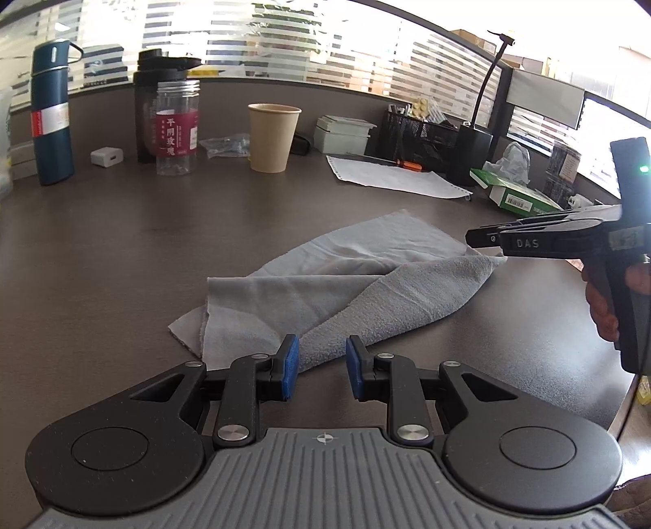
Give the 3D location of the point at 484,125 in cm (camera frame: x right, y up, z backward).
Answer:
(46.4, 43.0, -73.3)

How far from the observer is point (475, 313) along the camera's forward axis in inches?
9.22

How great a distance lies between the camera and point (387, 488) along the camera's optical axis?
0.044 m

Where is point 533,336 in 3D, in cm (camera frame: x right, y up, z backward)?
(18.3, -5.6, -22.0)

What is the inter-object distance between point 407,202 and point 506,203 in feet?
0.706

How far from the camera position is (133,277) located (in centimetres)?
20.1

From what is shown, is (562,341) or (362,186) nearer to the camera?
(562,341)

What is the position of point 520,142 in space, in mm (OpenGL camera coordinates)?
(550, 368, -677)

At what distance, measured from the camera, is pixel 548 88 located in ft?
1.754

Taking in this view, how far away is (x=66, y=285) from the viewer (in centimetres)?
17.7

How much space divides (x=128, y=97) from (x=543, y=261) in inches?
28.23

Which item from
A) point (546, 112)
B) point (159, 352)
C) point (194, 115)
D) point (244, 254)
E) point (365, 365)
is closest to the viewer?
point (365, 365)

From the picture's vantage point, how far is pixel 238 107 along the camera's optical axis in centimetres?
49.1

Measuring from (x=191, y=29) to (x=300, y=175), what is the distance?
1.159ft

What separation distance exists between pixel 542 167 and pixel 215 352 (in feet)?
2.678

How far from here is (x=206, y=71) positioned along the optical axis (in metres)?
0.433

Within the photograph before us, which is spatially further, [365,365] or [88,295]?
[88,295]

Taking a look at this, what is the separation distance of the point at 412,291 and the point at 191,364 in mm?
168

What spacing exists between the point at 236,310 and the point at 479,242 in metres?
0.215

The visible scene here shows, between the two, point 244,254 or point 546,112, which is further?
point 546,112

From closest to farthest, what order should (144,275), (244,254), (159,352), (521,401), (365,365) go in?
(521,401) → (365,365) → (159,352) → (144,275) → (244,254)

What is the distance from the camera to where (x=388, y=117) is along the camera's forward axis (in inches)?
22.08

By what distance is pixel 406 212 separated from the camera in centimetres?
37.8
